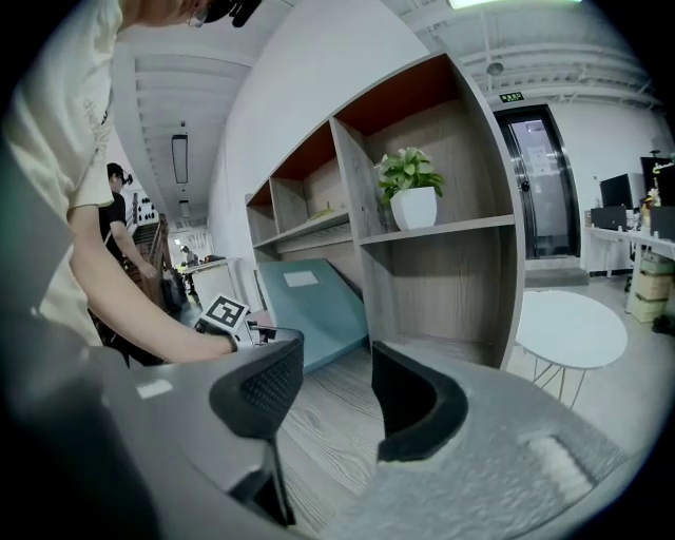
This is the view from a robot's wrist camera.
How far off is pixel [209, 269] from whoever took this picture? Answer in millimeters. about 1033 millimeters
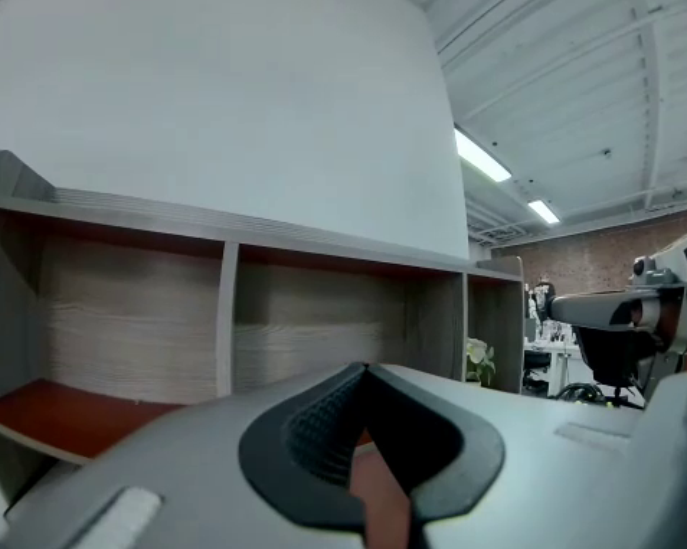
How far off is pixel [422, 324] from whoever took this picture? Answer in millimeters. about 364 millimeters
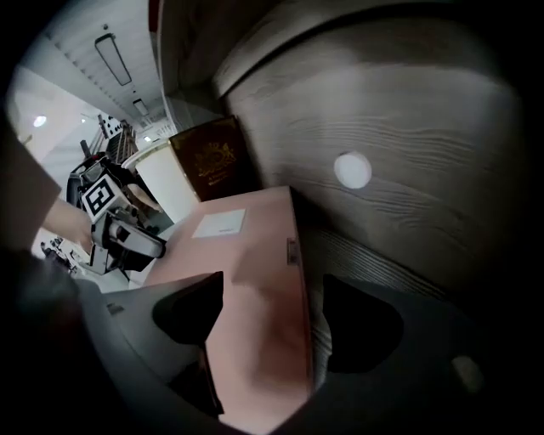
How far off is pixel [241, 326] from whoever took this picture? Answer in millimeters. about 78 millimeters
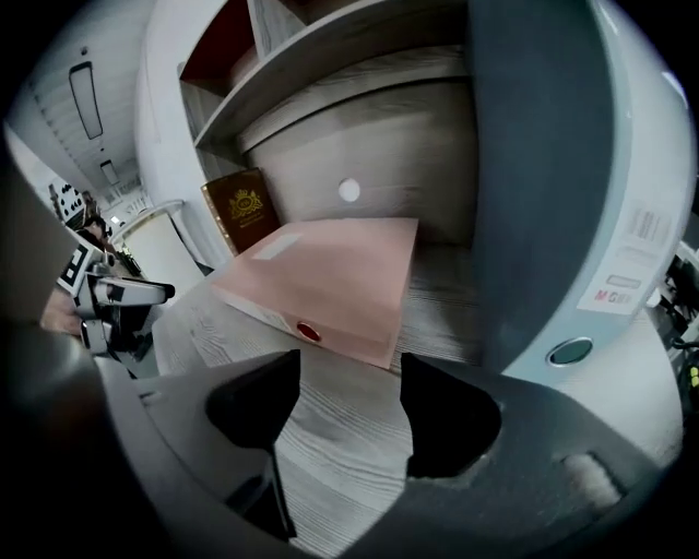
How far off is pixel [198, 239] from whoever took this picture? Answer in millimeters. about 1110 millimeters
